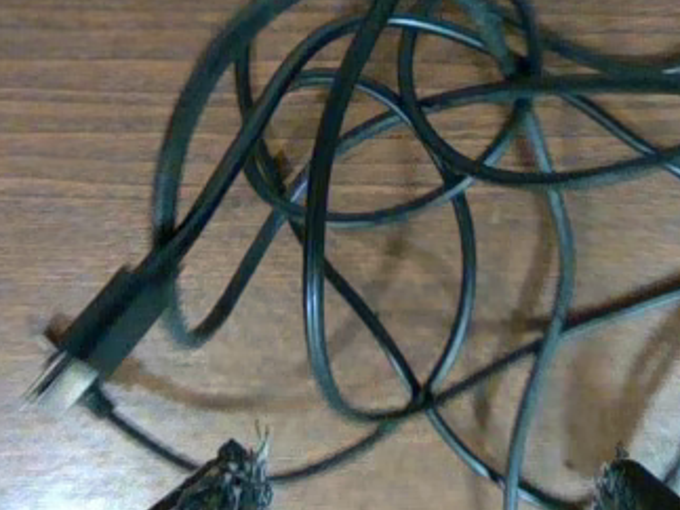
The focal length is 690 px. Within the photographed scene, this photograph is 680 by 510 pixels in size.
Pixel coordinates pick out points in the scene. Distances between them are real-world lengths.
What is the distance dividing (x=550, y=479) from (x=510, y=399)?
0.029 m

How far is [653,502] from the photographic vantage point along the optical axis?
7.4 cm

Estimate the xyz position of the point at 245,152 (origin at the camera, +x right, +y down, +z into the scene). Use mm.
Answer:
(-24, -26, 181)

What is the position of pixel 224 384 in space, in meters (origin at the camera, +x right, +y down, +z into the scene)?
(-0.032, 0.037, 0.202)

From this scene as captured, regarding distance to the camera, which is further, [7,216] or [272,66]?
[7,216]

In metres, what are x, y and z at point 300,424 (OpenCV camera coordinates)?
(-0.011, 0.049, 0.202)

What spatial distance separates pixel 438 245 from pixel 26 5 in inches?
4.73

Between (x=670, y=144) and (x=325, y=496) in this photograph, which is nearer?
(x=670, y=144)

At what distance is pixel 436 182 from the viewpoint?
7.03 inches

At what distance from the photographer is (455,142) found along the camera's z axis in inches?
6.91

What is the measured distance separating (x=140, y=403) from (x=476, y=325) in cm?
9.9

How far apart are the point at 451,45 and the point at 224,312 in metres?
0.095

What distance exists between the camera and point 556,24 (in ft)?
0.540

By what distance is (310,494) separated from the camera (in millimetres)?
207

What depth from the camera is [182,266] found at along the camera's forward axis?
19.4 centimetres

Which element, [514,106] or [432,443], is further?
[432,443]

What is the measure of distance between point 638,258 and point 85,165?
150 mm

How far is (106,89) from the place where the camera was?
0.185 m

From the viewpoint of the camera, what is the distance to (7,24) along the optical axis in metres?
0.185

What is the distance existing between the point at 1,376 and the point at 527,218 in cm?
15.5

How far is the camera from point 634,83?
16.2 centimetres
